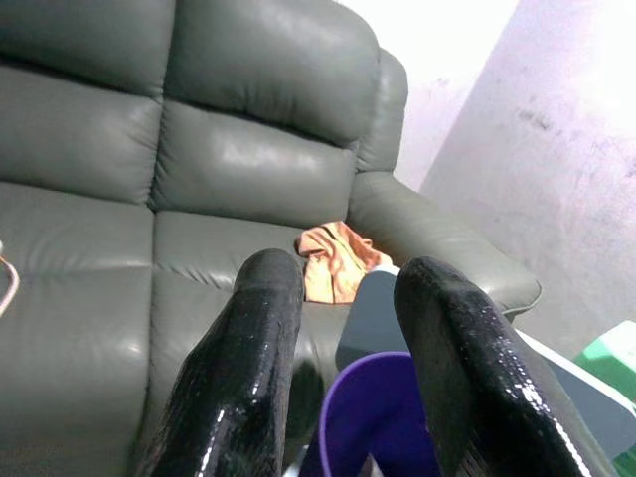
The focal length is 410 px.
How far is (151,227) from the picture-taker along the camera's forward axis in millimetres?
835

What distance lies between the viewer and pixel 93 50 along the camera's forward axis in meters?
0.825

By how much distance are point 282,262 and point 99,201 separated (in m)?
0.892

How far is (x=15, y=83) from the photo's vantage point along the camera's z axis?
2.665 feet

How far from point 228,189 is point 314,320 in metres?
0.395

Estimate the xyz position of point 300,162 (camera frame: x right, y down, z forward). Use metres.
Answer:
(-0.056, -0.199, 1.037)

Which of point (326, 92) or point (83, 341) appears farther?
point (326, 92)

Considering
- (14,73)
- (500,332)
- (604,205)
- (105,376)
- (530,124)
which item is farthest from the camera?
(530,124)

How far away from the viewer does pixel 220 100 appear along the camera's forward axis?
0.940 metres

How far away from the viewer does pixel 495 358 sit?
2.38 inches

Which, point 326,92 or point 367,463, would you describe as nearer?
point 367,463

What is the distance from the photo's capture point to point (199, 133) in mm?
928

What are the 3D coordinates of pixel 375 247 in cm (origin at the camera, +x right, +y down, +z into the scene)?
(13.4, 2.0, 102.9)

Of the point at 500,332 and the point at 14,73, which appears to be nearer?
the point at 500,332

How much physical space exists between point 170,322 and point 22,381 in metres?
0.189

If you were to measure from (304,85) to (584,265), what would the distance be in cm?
87.7

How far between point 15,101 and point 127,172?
0.804ft

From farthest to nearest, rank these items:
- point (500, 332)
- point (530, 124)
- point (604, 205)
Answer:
point (530, 124), point (604, 205), point (500, 332)

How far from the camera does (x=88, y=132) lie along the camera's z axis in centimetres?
84.3

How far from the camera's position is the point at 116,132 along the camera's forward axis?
2.833ft

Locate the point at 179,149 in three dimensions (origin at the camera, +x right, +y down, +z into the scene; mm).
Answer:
(-325, -206, 915)

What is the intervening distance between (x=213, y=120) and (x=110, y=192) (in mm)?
279

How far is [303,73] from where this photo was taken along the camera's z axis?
0.964m
